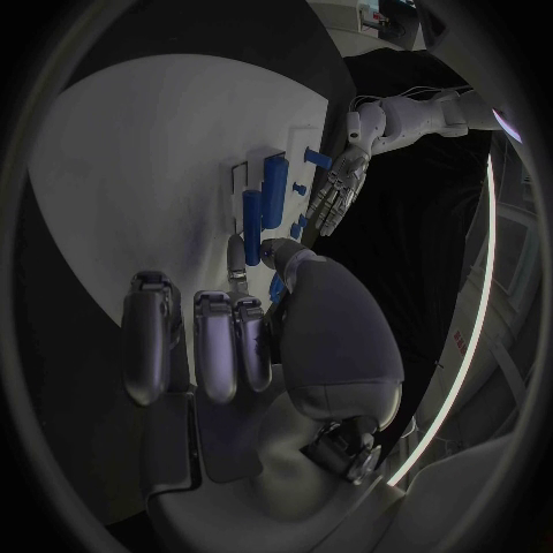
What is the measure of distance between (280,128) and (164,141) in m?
0.132

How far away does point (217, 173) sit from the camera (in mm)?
106

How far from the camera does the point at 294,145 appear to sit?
0.588 ft

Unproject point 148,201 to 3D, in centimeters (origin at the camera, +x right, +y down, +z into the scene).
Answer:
(-7.3, -3.5, 6.9)

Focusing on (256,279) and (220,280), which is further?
(256,279)

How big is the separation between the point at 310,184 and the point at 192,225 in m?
0.282

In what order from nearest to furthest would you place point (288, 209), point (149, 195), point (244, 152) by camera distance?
point (149, 195) → point (244, 152) → point (288, 209)

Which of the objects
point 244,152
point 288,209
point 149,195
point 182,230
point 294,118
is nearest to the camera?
point 149,195

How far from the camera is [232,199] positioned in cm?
12.0

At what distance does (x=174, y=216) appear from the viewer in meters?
0.090

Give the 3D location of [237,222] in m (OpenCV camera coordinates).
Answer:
(-0.032, -0.039, 0.138)

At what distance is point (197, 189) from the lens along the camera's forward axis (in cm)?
9.7

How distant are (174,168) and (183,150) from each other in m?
0.011

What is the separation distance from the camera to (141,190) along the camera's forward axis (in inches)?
2.47

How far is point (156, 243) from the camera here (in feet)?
0.276

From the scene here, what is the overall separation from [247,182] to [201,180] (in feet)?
0.139

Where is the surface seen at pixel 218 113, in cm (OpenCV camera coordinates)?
(-3.8, -9.1, 8.2)

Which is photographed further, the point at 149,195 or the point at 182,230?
the point at 182,230

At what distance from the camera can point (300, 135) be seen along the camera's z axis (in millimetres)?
181

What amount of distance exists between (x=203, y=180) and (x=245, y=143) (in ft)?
0.164

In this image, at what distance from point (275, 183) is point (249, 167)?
1.15 inches

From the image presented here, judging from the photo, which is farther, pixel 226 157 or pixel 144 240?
pixel 226 157

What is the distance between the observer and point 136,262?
0.074m
